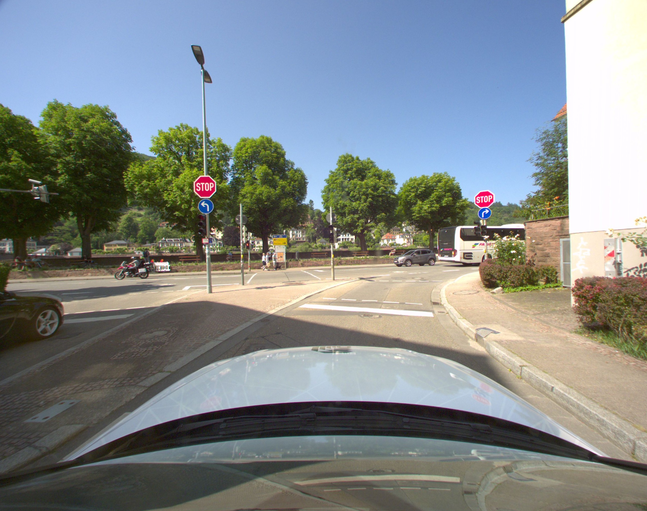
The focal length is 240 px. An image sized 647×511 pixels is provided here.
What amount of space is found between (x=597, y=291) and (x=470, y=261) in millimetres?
19047

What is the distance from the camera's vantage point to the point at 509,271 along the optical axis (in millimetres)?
8191

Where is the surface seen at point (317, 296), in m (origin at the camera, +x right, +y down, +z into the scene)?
(-0.40, 1.56, 9.08)

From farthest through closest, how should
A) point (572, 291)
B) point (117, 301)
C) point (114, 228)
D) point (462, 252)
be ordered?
1. point (114, 228)
2. point (462, 252)
3. point (117, 301)
4. point (572, 291)

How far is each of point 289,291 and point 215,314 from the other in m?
3.85

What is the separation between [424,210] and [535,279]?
2759cm

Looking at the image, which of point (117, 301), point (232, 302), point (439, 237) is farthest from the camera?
point (439, 237)

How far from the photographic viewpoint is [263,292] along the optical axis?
948 centimetres

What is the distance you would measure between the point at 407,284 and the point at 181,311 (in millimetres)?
9541

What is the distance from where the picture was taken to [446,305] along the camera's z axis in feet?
23.0

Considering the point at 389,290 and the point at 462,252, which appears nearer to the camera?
the point at 389,290

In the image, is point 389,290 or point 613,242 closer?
point 613,242

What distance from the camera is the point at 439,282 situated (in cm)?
1238

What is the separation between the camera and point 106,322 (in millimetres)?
6265

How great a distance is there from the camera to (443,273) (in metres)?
16.4

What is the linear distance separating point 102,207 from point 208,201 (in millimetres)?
24427

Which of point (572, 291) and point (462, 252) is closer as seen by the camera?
point (572, 291)

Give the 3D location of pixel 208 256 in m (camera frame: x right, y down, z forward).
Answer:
(-15.79, 0.32, 31.86)

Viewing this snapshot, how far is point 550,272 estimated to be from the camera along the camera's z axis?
27.6ft

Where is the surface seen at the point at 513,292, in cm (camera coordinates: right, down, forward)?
(604, 124, 789)

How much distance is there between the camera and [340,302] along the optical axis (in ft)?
25.8

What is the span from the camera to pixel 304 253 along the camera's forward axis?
36072 millimetres

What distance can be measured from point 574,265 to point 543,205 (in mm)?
4873
